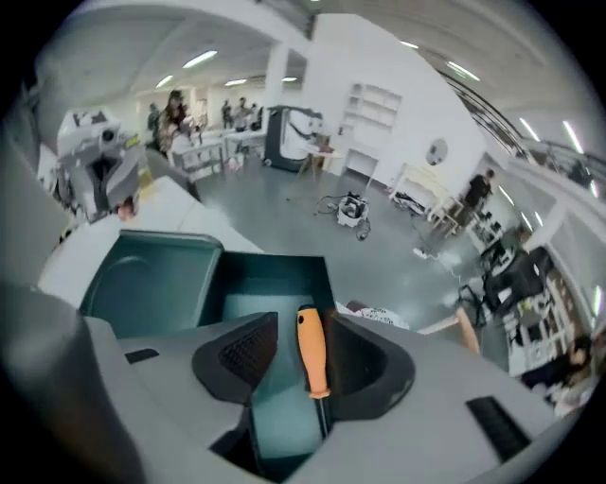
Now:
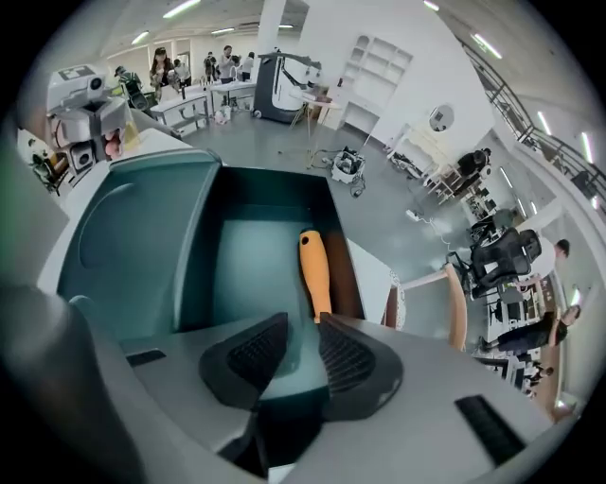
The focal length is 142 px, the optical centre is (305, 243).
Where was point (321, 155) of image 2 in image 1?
[327, 201]
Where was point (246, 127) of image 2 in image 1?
[257, 174]
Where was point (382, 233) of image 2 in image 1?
[390, 275]
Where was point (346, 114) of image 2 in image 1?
[347, 160]
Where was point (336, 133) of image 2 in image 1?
[340, 179]
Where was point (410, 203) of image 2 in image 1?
[416, 241]
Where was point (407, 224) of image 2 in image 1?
[415, 263]
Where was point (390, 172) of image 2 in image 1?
[394, 212]
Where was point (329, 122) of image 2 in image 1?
[332, 169]
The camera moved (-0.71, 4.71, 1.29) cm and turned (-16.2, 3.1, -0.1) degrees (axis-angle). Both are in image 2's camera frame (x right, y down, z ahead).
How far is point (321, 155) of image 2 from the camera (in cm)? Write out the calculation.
Match in image 1: (327, 201)
Lens distortion: too large to triangulate
Depth ≈ 161.1 cm
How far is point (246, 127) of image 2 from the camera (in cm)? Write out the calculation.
Match in image 1: (257, 174)
Lens distortion: too large to triangulate
Depth ≈ 157.7 cm
